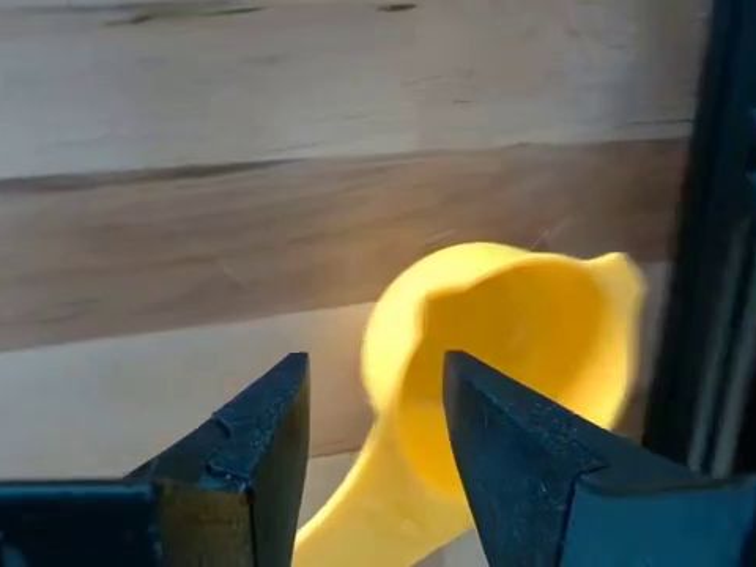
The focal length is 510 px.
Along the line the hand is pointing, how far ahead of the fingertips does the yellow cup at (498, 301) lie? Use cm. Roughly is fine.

approx. 5 cm

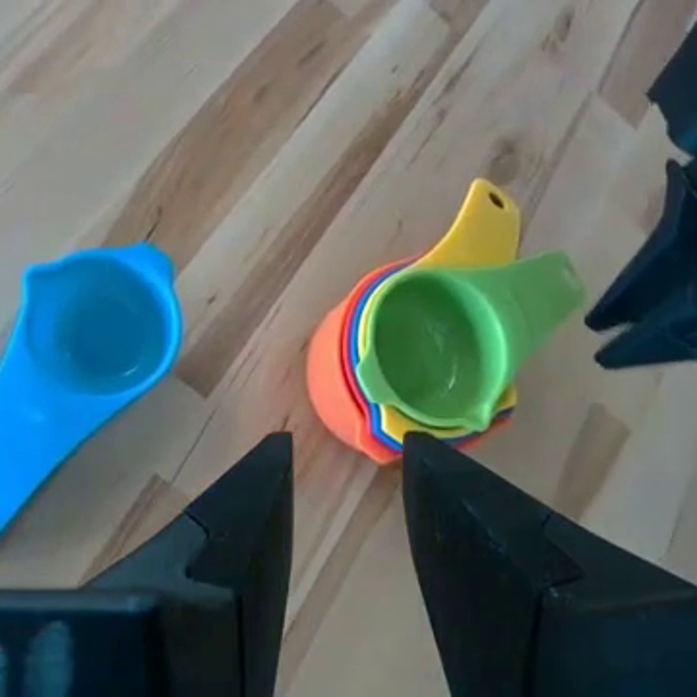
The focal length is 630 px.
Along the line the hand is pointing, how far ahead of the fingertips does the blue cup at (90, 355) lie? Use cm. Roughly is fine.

approx. 16 cm

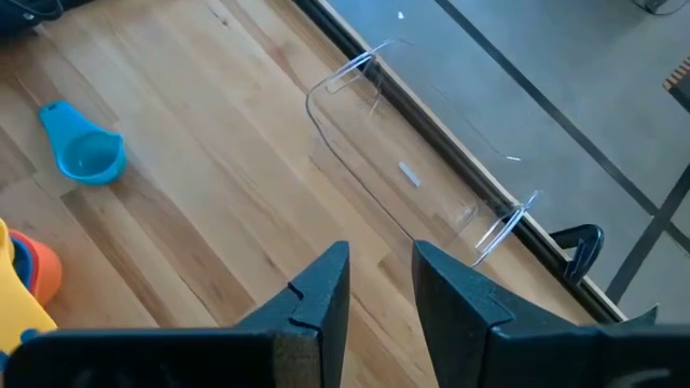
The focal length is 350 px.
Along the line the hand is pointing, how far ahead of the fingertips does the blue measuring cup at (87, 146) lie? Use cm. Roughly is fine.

approx. 29 cm

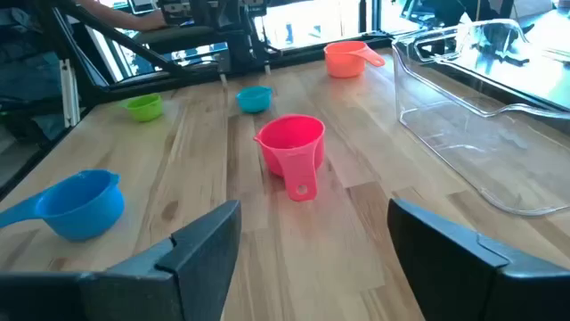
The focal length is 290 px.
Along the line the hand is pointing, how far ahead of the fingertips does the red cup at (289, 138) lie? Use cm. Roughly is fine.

approx. 27 cm

